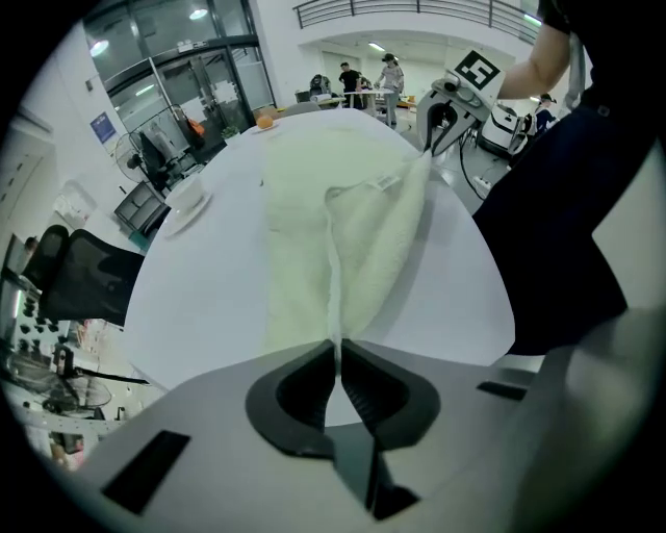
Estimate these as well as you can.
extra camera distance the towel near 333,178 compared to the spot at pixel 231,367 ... 11.8 cm
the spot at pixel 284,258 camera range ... 17.2 cm
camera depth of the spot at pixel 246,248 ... 19.5 cm
